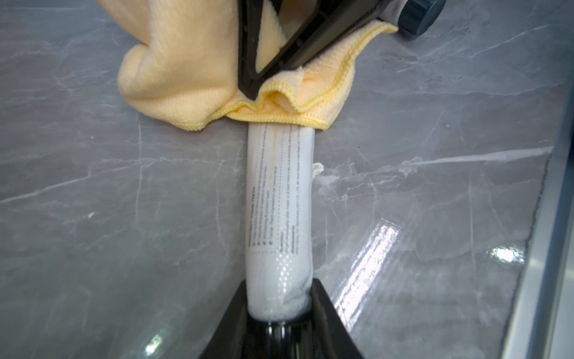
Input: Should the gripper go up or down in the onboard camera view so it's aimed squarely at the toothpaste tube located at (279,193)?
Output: Up
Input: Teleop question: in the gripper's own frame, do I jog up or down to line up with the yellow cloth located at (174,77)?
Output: Up
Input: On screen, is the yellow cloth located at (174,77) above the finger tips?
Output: Yes
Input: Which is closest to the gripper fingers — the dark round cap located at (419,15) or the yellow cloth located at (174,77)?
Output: The yellow cloth
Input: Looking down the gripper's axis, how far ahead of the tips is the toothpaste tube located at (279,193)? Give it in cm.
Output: 1.9 centimeters
